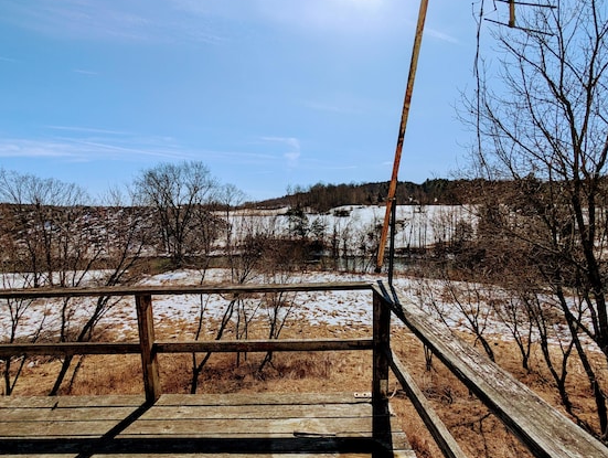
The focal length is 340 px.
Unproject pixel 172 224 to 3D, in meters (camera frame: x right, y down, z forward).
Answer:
(-9.59, -0.29, 24.69)

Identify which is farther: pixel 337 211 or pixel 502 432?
pixel 337 211

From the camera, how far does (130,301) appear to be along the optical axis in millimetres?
14470

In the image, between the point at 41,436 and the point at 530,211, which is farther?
the point at 530,211

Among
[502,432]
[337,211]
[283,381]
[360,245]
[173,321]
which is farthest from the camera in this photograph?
[337,211]

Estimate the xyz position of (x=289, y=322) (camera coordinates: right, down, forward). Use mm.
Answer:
(-531, 3445, 12392)

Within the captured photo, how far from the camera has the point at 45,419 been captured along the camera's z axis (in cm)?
246

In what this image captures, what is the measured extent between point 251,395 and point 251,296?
35.3ft

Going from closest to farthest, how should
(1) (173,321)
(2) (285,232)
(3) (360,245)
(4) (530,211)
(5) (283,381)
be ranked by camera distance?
(4) (530,211) → (5) (283,381) → (1) (173,321) → (2) (285,232) → (3) (360,245)

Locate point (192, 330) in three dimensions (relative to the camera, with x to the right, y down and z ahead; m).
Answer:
(-3.79, 3.46, 11.47)

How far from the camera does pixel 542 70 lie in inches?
175

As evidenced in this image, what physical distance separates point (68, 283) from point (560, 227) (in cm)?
1018

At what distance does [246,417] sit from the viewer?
2432 millimetres

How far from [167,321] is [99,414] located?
10585 millimetres

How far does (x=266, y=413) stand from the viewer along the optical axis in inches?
97.8

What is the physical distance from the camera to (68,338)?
850 centimetres

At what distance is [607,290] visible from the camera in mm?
4473

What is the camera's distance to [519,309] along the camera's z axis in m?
9.38

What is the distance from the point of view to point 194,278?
14.8 metres

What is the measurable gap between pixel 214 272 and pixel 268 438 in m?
14.5

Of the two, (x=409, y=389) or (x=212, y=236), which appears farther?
(x=212, y=236)

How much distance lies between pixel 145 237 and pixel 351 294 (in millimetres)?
10153

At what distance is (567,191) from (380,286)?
367 centimetres
